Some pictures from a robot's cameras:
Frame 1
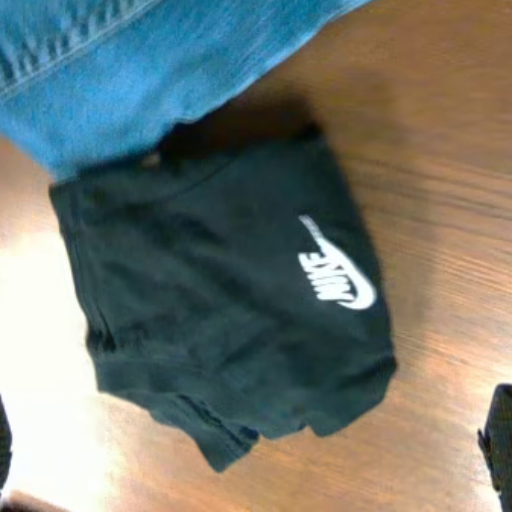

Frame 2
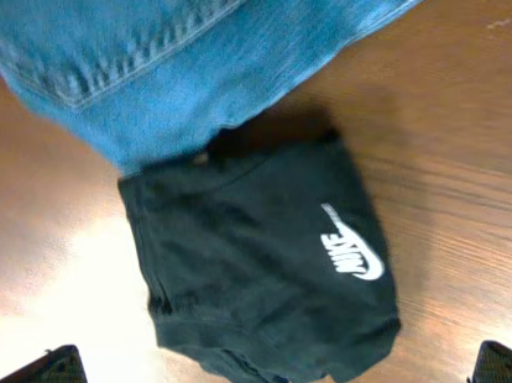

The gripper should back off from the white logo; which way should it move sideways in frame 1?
left
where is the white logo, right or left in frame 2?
right
